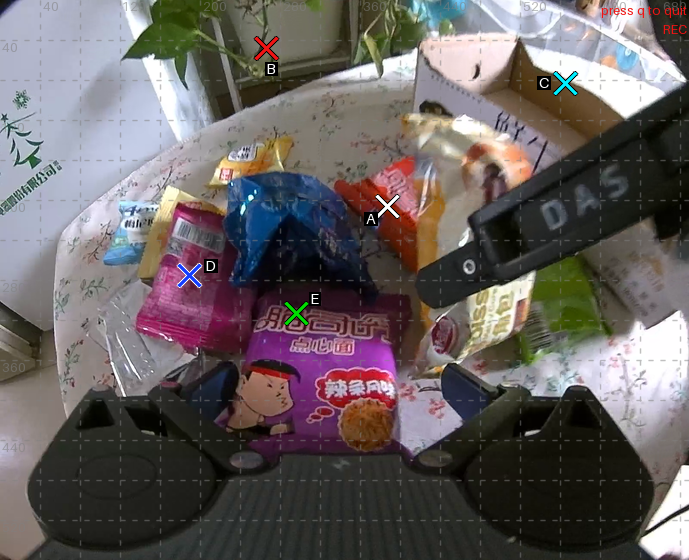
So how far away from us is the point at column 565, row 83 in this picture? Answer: About 24.5 cm.
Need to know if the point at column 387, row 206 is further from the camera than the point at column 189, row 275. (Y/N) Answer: Y.
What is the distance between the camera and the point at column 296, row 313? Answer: About 15.7 cm.
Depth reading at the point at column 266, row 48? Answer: About 46.9 cm.
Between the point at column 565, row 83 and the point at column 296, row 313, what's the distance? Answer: About 38.9 cm.
